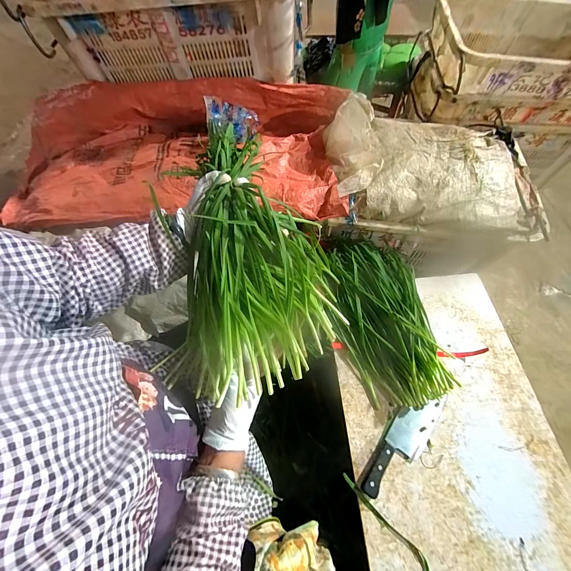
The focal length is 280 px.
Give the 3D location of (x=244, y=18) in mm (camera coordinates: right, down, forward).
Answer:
(-98, -634, 653)

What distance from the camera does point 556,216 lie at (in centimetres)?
120.8

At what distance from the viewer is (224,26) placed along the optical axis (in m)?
0.67

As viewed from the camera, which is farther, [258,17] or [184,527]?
[258,17]

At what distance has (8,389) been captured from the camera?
0.19 metres

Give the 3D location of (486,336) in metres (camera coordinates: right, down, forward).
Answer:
(0.469, 0.118, 0.642)

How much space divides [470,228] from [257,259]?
0.62 meters

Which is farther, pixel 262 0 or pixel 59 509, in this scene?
pixel 262 0

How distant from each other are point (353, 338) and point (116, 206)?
667mm

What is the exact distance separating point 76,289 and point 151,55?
2.374 ft

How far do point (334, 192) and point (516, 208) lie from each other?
483mm

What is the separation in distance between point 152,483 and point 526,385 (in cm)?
72.4

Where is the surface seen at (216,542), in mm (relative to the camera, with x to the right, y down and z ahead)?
(-81, 303, 324)

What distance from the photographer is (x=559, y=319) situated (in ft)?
3.25

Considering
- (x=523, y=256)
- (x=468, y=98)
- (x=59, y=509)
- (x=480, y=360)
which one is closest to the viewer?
(x=59, y=509)

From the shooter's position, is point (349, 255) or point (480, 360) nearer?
point (480, 360)

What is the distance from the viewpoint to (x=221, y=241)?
0.40 metres

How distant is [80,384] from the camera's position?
0.24m

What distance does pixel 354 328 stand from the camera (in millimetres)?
646

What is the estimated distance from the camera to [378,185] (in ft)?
2.39

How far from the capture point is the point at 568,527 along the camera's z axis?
0.47 metres

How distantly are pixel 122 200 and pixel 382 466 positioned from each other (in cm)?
83.5

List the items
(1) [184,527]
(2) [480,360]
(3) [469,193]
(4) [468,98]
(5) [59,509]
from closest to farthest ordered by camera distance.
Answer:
(5) [59,509]
(1) [184,527]
(2) [480,360]
(3) [469,193]
(4) [468,98]
